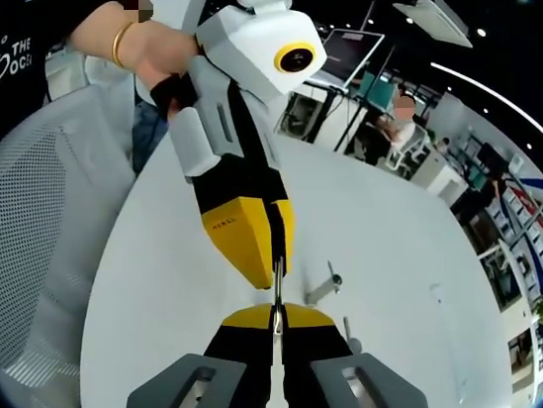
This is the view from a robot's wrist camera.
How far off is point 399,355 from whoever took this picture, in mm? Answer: Approximately 204 mm.
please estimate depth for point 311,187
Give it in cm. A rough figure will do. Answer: Maybe 42 cm.
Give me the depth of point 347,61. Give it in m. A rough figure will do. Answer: Roughly 0.55 m.
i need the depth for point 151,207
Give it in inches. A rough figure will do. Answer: That's 10 in.
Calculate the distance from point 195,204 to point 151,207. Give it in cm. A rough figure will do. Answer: Roughly 6 cm.
